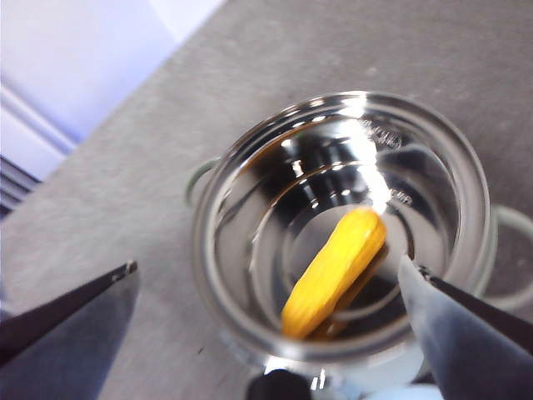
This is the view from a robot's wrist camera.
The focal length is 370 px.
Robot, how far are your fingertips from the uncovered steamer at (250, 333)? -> 16.2 cm.
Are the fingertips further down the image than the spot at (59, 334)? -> No.
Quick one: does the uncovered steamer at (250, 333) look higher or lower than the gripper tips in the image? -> Lower.
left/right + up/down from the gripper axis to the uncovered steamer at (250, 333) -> Left 1.7 cm, then down 11.6 cm.
